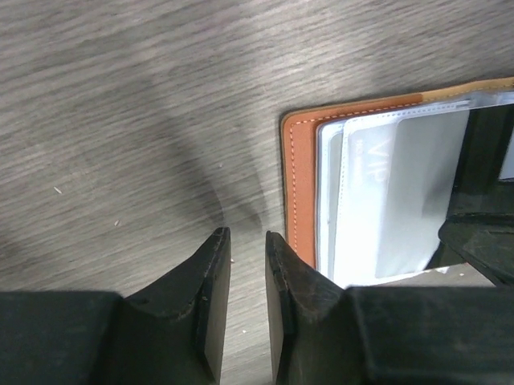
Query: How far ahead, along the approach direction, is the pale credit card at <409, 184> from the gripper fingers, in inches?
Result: 0.7in
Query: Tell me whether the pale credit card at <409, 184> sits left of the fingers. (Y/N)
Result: N
